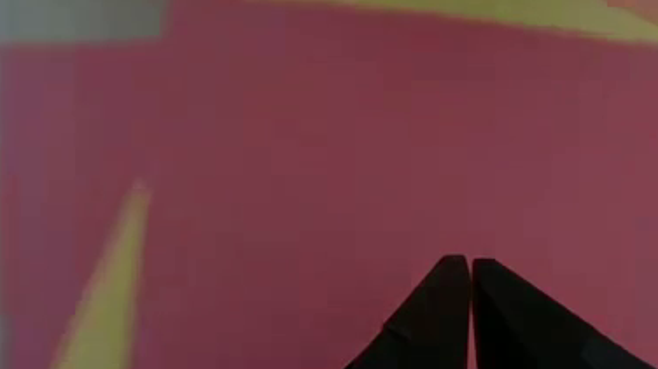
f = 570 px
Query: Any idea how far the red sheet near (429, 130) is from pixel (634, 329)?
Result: ~7.7 centimetres
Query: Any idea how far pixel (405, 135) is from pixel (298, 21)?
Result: ~4.1 centimetres
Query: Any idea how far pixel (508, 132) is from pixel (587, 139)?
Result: ~2.4 centimetres
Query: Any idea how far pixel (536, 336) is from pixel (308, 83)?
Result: ~9.6 centimetres
